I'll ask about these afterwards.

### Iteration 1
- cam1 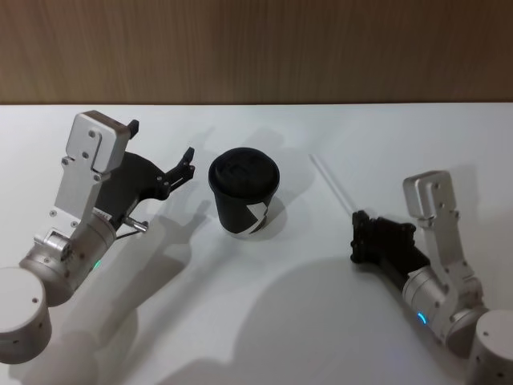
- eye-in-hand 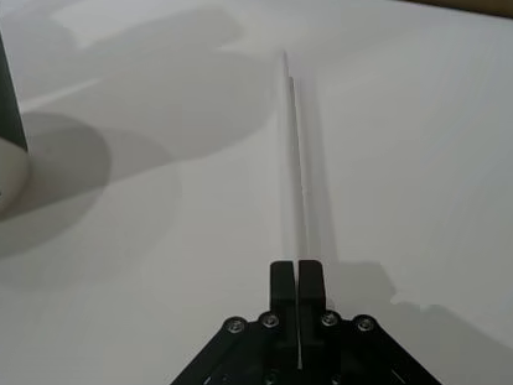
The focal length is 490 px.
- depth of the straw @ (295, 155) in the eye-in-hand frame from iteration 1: 0.237 m

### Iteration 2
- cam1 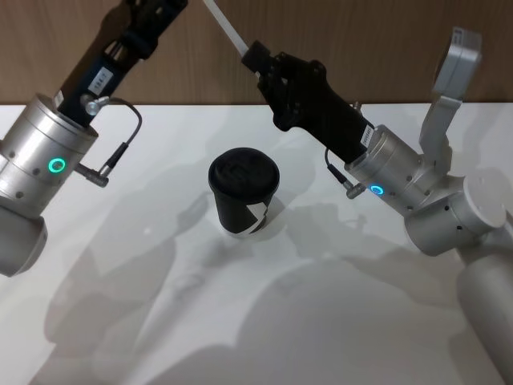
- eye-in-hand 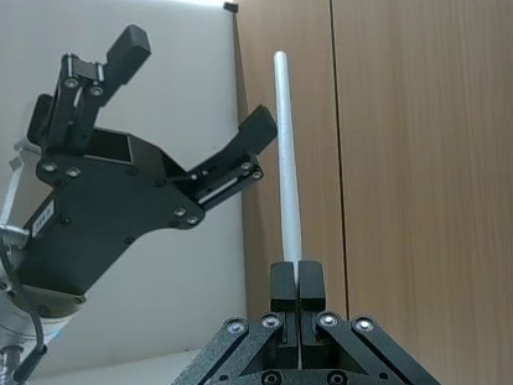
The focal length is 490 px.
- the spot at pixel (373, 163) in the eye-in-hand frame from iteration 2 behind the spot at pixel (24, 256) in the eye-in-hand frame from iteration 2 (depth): 0.327 m
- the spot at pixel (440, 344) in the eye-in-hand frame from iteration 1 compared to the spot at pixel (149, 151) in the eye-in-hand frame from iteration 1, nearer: the spot at pixel (440, 344) in the eye-in-hand frame from iteration 1
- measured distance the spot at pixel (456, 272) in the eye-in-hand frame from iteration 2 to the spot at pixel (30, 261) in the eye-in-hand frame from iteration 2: 0.379 m
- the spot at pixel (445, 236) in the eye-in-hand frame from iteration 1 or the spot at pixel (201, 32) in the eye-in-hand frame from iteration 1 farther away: the spot at pixel (201, 32) in the eye-in-hand frame from iteration 1
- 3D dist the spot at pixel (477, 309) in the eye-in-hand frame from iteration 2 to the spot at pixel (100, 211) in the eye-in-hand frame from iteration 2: 0.363 m
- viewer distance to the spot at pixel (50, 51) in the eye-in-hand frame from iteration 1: 0.302 m
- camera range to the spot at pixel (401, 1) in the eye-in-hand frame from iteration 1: 0.352 m
